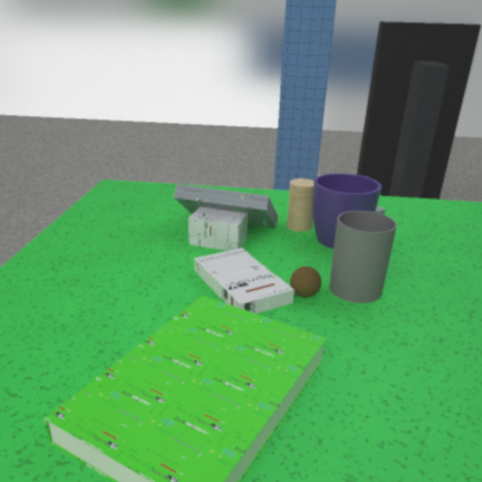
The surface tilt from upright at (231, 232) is 0 degrees.
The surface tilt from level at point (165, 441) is 0 degrees.
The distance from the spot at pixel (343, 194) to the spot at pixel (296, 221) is 12.2 cm.
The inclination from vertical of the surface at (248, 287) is 90 degrees.
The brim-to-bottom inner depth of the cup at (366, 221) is 9.5 cm.
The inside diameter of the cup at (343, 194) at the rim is 9.0 cm.
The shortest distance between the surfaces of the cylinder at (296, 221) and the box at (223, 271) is 14.2 cm.
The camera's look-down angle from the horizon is 25 degrees.
